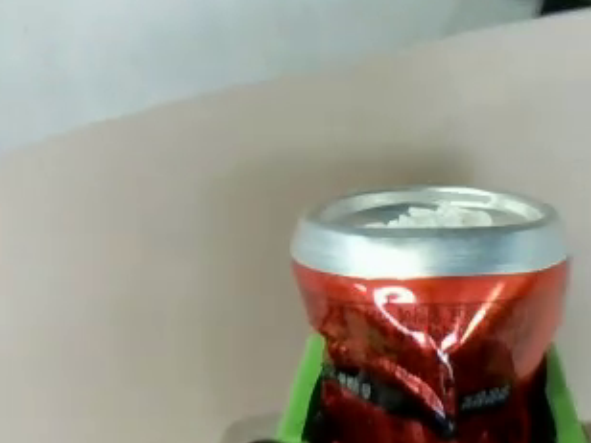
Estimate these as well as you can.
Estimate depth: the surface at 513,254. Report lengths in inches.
4.3 inches
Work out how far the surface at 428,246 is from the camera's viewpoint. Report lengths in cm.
10.9 centimetres
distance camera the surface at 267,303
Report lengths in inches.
6.6 inches
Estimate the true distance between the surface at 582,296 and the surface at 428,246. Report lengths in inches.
2.3 inches
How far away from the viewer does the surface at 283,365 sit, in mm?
169 millimetres
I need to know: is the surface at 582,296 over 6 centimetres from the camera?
yes
